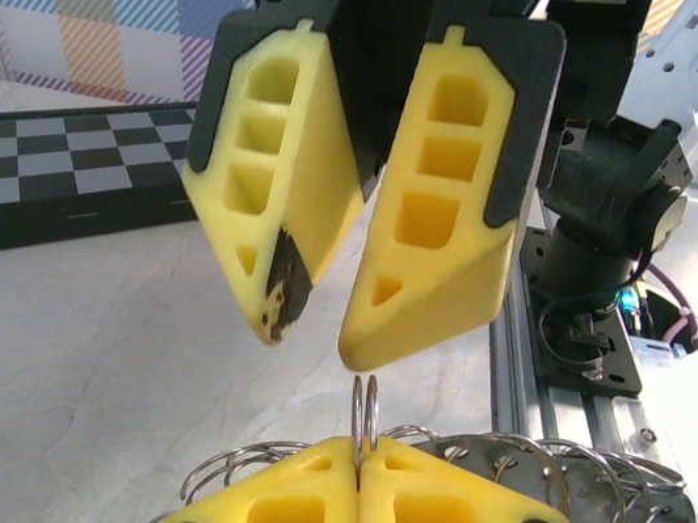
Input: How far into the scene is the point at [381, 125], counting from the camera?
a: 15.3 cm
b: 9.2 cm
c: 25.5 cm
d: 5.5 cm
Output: a
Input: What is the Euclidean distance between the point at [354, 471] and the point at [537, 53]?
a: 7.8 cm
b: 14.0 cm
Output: a
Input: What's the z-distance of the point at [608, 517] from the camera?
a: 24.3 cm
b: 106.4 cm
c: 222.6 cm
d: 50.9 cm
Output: a
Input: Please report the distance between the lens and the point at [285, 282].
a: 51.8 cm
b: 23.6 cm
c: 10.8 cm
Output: c
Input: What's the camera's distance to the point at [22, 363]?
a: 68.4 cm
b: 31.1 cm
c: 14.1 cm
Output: b
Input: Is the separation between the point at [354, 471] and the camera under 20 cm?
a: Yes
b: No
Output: a
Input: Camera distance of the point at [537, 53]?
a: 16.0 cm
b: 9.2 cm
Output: b
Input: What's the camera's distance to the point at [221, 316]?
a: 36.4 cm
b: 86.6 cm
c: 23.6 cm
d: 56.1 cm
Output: a
